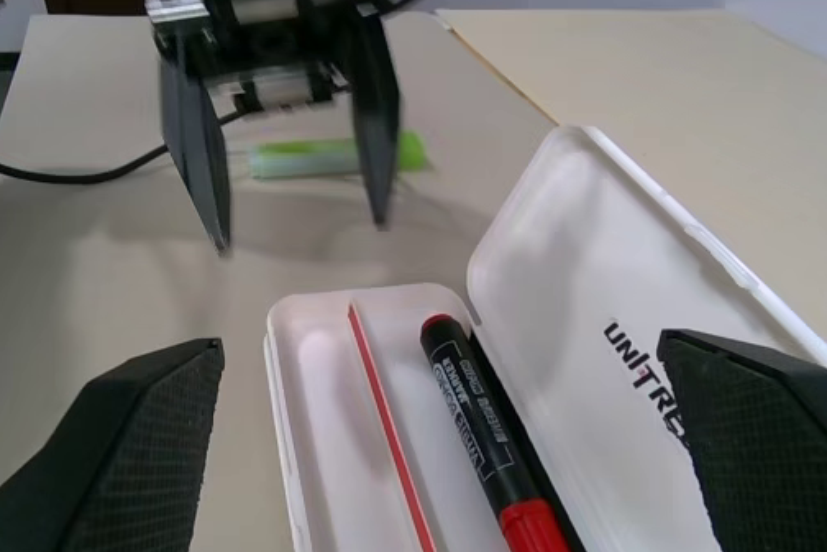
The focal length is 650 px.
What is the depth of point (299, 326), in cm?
27.9
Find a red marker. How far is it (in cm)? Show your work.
Position in the image: (501, 460)
Edge pixels: (478, 476), (522, 457)
Apparent size = sqrt((522 - 478)**2 + (476 - 457)**2) = 48 px
Actual size ~ 1.6 cm
Depth = focal length * actual size / apparent size = 650 * 1.6 / 48 = 21.7 cm
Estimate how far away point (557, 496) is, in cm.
21.8
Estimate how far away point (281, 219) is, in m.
0.35
